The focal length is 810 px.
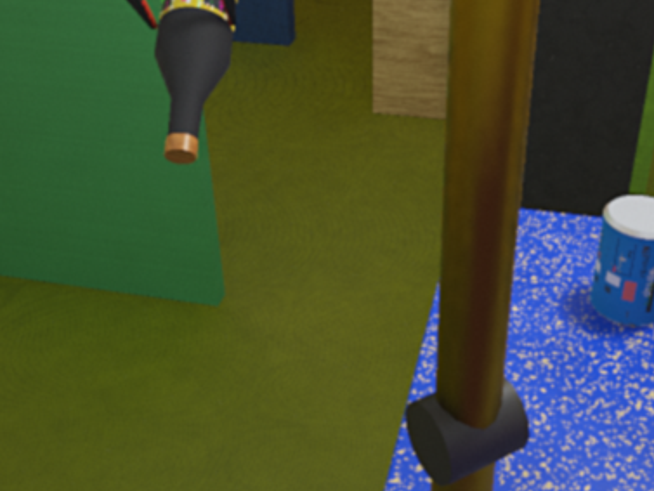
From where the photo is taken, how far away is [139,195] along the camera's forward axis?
189.3 cm

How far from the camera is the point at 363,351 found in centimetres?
186.4

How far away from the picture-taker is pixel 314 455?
1621 millimetres

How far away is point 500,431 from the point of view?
1.606 ft

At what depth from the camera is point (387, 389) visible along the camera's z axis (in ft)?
5.774

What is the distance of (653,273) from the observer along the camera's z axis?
73.4cm

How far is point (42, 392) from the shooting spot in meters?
1.801

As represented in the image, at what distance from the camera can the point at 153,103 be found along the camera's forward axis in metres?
1.743
